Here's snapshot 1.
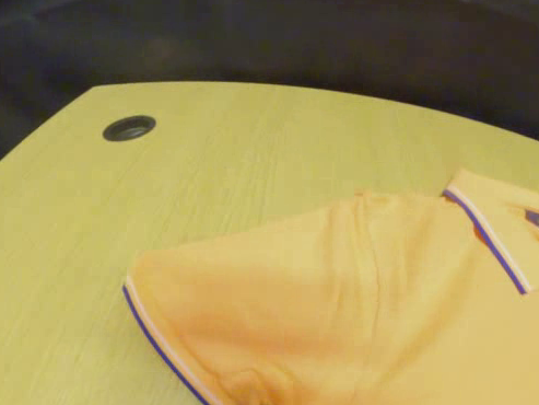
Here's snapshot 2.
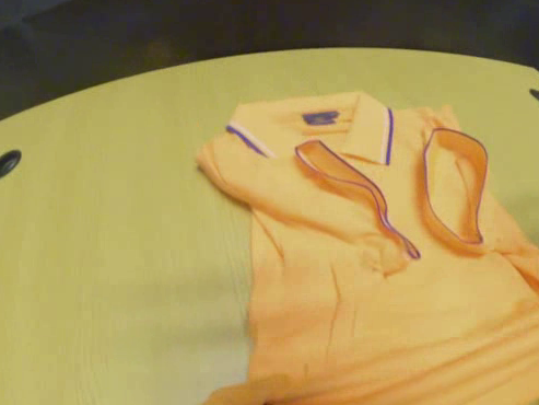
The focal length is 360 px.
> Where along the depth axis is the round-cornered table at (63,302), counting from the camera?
The scene depth at the round-cornered table at (63,302) is 231 millimeters.
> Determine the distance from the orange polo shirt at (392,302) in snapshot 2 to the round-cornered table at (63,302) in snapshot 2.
The Euclidean distance from the orange polo shirt at (392,302) in snapshot 2 to the round-cornered table at (63,302) in snapshot 2 measures 249 millimeters.
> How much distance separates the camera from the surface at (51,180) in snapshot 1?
In camera coordinates, the surface at (51,180) in snapshot 1 has a depth of 261 millimeters.
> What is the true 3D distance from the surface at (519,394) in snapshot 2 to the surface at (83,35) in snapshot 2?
A straight line from the surface at (519,394) in snapshot 2 to the surface at (83,35) in snapshot 2 would be 675 millimeters long.
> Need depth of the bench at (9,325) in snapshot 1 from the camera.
The bench at (9,325) in snapshot 1 appears at a camera distance of 151 millimeters.
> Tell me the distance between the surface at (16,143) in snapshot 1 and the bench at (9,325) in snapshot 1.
The surface at (16,143) in snapshot 1 and the bench at (9,325) in snapshot 1 sit about 576 millimeters from each other.
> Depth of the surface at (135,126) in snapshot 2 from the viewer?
The depth of the surface at (135,126) in snapshot 2 is 396 millimeters.
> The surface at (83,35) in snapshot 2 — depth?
As far as I can tell, the surface at (83,35) in snapshot 2 is 414 millimeters from the camera.
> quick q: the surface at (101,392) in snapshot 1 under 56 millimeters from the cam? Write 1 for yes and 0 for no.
0
